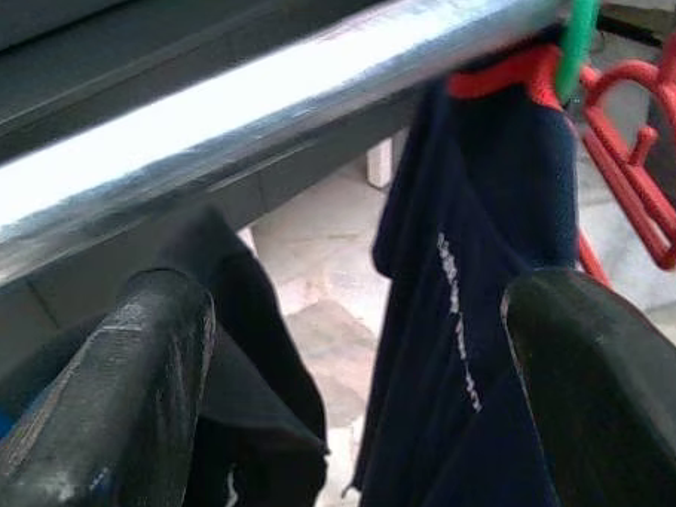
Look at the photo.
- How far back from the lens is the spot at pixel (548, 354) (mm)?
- 86 mm
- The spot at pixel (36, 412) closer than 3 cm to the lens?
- No
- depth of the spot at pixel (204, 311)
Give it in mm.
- 103 mm
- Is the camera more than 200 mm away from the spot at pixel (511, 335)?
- No
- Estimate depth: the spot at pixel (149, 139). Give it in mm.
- 109 mm
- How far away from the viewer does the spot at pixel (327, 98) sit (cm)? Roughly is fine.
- 12 cm
